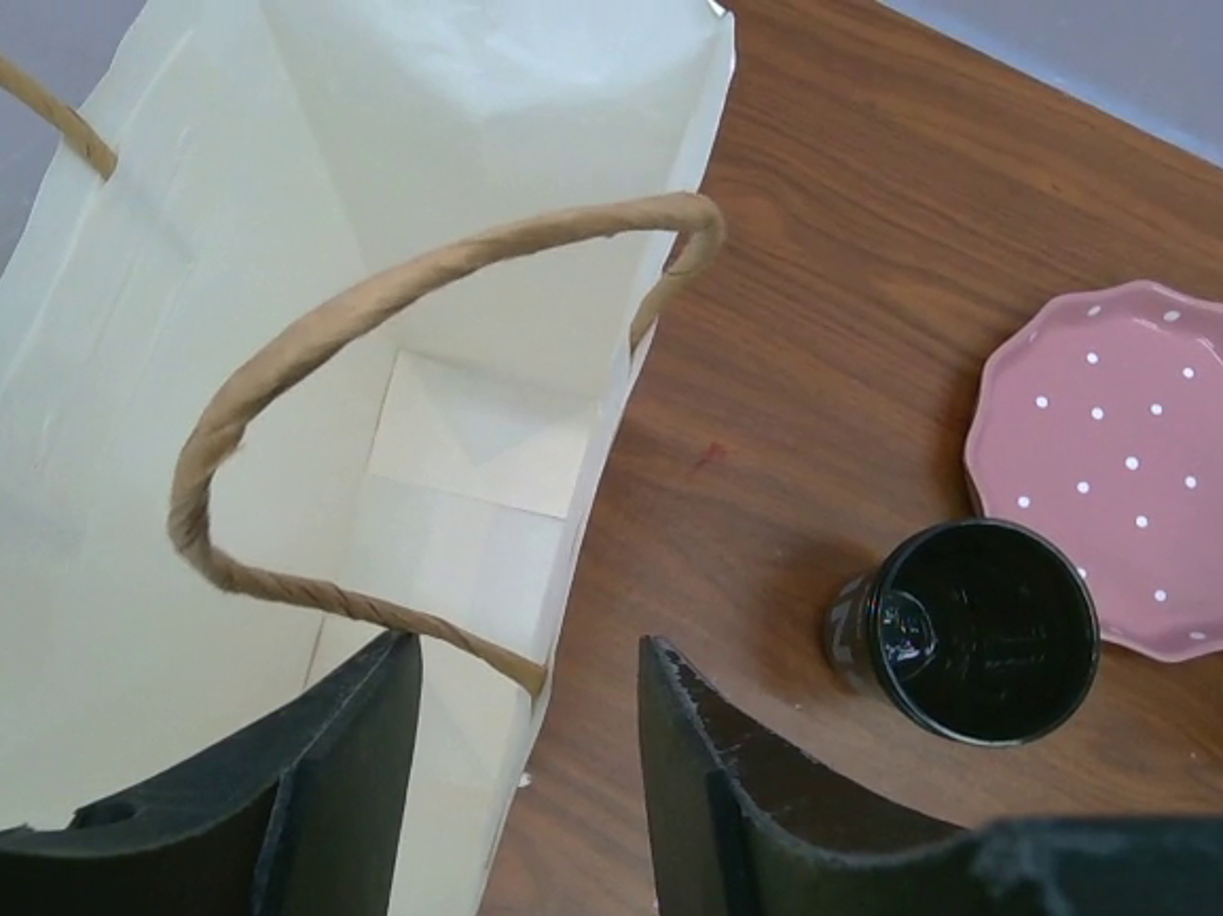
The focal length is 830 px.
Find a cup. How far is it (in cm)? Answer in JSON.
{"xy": [970, 629], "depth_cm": 38.7}
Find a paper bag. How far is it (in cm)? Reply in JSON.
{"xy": [269, 157], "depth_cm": 22.9}
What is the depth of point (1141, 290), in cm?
43.5
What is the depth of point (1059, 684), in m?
0.328
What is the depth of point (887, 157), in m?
0.466
